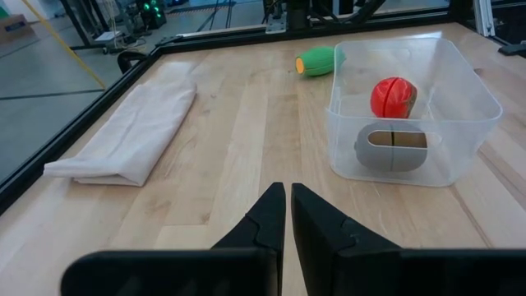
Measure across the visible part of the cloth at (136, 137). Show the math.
Physical size ≈ 22.8 cm
Edges: (84, 183), (195, 87)
Size in the image = √((195 - 84)² + (183 - 87)²) = 147 px
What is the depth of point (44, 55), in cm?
398.4
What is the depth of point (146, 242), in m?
0.252
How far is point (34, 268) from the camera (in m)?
0.245
